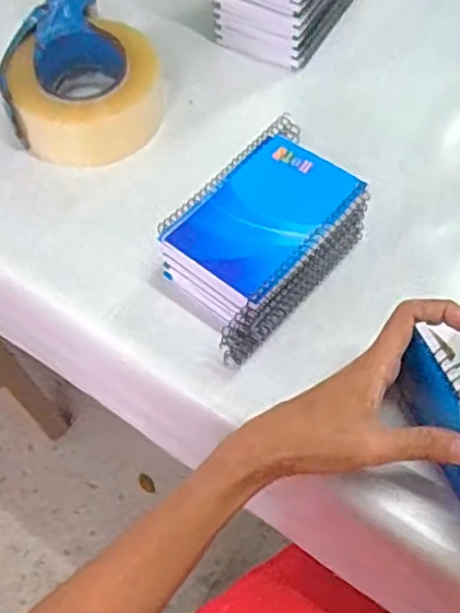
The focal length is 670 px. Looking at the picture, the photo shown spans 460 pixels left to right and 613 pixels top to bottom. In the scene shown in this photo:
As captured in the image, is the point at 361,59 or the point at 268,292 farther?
the point at 361,59

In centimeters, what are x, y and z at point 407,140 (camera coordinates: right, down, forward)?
(14.8, -13.9, 57.0)

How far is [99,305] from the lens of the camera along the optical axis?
483mm

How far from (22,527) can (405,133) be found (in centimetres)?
93.3

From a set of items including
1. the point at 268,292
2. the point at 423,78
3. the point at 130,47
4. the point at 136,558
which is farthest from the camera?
the point at 423,78

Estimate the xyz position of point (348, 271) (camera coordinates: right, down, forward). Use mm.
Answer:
(88, -26, 503)

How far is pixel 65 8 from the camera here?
0.562 m

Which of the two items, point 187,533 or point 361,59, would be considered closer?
point 187,533

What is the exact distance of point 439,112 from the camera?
1.921ft

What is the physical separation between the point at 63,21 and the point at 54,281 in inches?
9.00

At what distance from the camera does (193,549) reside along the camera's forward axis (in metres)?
0.378

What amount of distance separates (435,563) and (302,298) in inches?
7.57

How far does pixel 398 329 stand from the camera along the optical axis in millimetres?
396

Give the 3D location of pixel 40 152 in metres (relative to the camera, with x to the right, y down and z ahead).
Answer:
(-0.159, -0.129, 0.556)

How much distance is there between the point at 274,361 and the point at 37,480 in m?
0.849

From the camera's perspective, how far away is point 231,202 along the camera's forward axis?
467 mm

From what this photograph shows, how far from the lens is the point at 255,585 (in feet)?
1.943

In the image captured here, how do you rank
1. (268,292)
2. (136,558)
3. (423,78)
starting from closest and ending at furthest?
(136,558) < (268,292) < (423,78)

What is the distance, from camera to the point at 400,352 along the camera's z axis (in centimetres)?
39.2

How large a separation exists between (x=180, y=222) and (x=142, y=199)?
9.2cm

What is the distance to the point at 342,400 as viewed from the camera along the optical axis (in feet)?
1.258

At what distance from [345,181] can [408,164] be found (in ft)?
0.355

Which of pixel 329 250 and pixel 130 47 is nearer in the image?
pixel 329 250
